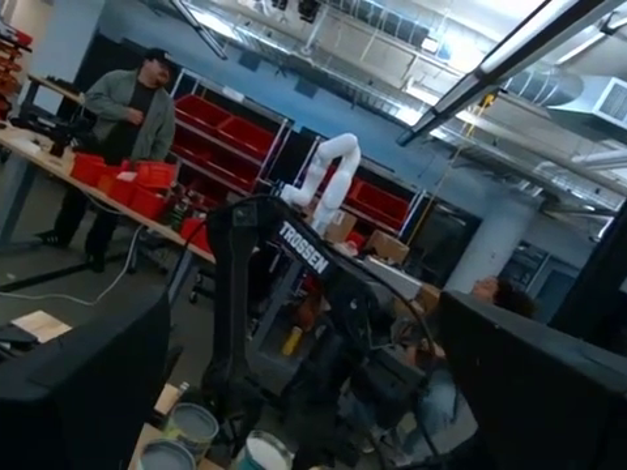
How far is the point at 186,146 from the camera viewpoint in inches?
169.78

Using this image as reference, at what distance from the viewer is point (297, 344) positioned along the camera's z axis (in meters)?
2.65

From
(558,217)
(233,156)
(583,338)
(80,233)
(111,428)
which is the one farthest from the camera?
(558,217)

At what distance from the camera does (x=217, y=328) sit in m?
0.63

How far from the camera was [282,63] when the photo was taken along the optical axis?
4.68m

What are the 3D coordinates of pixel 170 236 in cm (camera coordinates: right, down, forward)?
(-73.2, 1.0, 210.6)

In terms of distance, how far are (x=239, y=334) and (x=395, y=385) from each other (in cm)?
24.6

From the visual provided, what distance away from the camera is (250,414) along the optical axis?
554 millimetres

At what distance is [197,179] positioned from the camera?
14.169 ft

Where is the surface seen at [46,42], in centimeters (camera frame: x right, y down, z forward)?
(-294.2, -212.7, 439.5)

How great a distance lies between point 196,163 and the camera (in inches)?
169.27

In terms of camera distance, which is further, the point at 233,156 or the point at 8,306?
the point at 233,156

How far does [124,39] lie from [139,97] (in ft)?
8.73

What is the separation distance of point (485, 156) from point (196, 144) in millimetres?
3090

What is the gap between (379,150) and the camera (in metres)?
4.76

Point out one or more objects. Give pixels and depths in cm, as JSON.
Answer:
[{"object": "person", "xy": [123, 137], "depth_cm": 255.2}]

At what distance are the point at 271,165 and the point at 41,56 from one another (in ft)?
9.33

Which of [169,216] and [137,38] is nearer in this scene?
[169,216]
